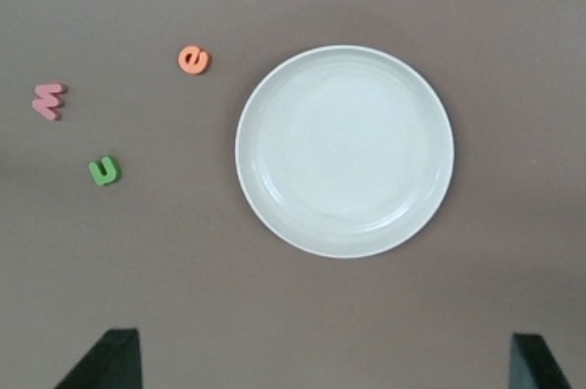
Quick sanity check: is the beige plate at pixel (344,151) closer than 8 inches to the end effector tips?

no

